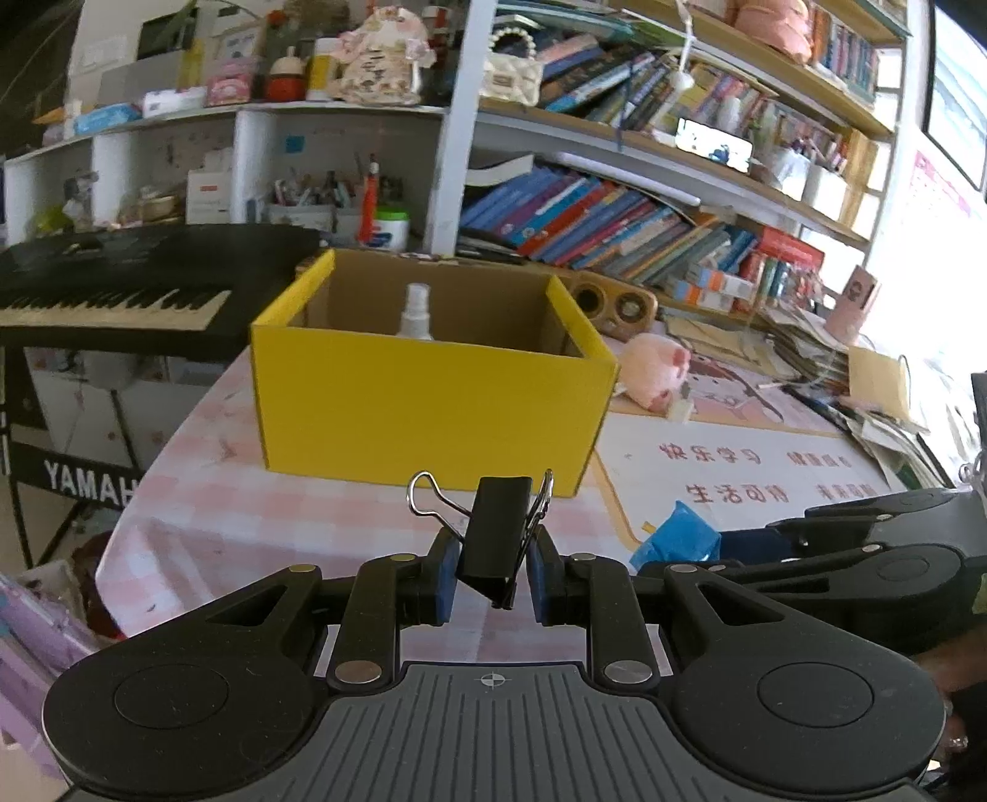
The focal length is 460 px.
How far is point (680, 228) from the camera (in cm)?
82.3
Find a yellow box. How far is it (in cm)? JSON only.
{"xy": [509, 393], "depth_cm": 29.5}
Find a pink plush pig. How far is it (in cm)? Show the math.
Pixel: (652, 360)
Opposite edges: (620, 352), (680, 385)
Span in the image = √((680 − 620)² + (385 − 352)²) = 68 px
True span ≈ 7.8 cm
Depth = focal length × true span ÷ span in the image = 460 × 7.8 ÷ 68 = 52.8 cm
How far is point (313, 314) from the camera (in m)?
0.387
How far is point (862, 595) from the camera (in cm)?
9.3
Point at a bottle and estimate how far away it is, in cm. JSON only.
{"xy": [416, 318], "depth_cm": 35.5}
